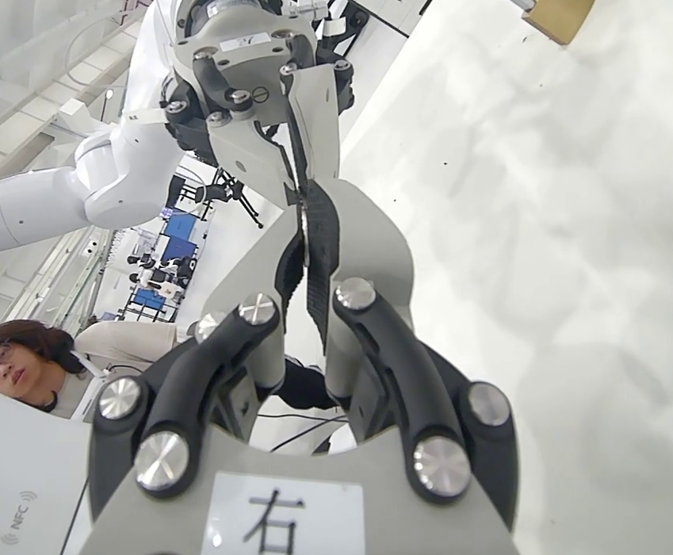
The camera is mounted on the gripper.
<question>Does the point at (181, 426) lie farther from the camera than the point at (483, 81)?
[A] Yes [B] No</question>
<answer>B</answer>
<question>Does the point at (106, 445) lie farther from the camera than the point at (233, 133)?
[A] Yes [B] No</question>
<answer>B</answer>
<question>What's the length of the vector from the point at (233, 133) to the point at (181, 426)?
[A] 2.7 cm [B] 5.5 cm [C] 11.2 cm</question>
<answer>C</answer>
